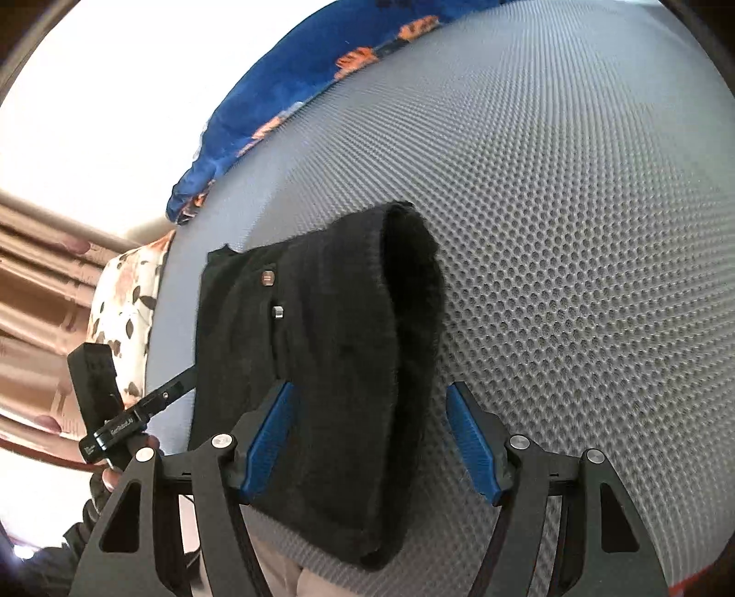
The distance from the camera to the spot at <128, 343> is 58.1 centimetres.
The spot at <354, 337> has a depth from the camera of 12.9 centimetres.
The spot at <388, 402> has a depth from the camera of 11.4 centimetres.
Relative to the camera, the spot at <157, 180> sits at a depth of 58.0 centimetres.
